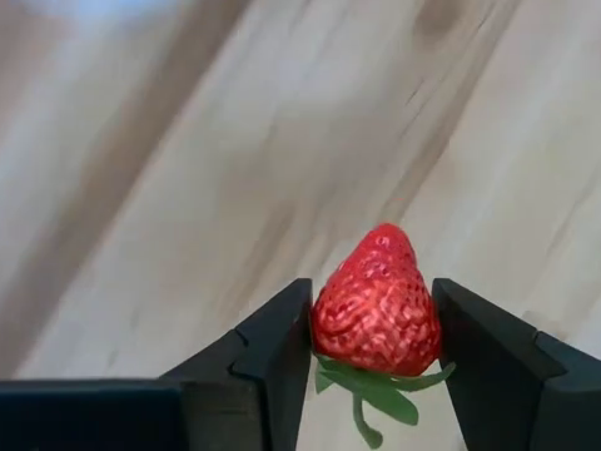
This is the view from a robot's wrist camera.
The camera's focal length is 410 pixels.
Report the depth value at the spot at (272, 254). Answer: 0.167 m
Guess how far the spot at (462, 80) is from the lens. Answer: 0.173 m
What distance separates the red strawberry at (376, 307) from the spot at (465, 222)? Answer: 0.113 m
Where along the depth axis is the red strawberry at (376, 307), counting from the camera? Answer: 0.086 m
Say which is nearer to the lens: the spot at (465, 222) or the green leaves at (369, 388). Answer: the green leaves at (369, 388)
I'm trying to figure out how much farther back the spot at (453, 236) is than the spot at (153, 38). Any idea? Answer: 0.031 m
